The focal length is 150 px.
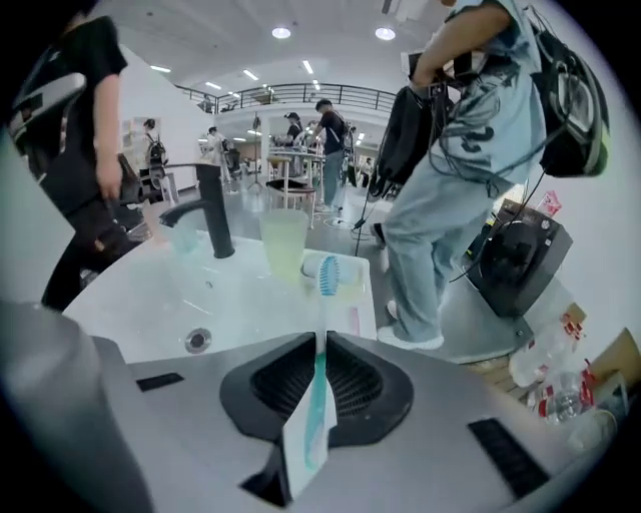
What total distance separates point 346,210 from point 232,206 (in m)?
1.747

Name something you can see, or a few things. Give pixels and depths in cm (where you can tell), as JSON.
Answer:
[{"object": "toothbrush", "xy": [317, 396]}, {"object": "sink", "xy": [240, 301], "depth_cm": 24.8}, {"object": "yellow-green cup", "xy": [284, 240], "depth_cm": 22.3}]

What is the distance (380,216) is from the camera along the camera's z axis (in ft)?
7.539

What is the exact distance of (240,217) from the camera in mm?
1687

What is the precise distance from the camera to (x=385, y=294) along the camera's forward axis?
94.4 centimetres

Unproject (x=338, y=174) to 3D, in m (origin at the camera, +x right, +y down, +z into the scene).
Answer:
(0.205, -1.086, 1.812)

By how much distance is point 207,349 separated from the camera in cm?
21.7

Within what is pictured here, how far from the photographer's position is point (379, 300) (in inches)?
35.37

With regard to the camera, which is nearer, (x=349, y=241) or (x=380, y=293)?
(x=380, y=293)

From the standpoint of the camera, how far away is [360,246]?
4.551ft

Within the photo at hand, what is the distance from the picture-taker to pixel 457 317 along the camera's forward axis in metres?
0.813

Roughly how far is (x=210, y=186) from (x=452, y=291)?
5.124ft

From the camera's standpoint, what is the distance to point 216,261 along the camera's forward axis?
0.922 feet

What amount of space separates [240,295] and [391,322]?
802 millimetres

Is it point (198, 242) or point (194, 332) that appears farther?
point (198, 242)

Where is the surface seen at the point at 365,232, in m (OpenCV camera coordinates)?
(0.486, -0.288, 1.667)

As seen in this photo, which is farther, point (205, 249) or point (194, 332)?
point (205, 249)

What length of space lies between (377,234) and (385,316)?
95.1 cm
